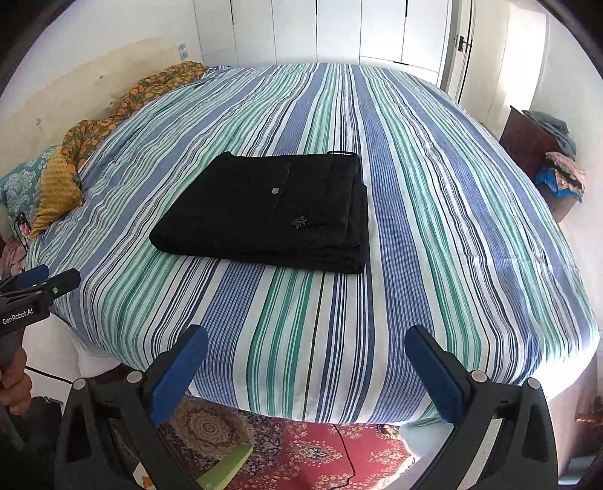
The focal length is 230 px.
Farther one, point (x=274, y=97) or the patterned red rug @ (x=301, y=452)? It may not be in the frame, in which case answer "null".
point (x=274, y=97)
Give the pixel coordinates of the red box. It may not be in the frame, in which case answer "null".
null
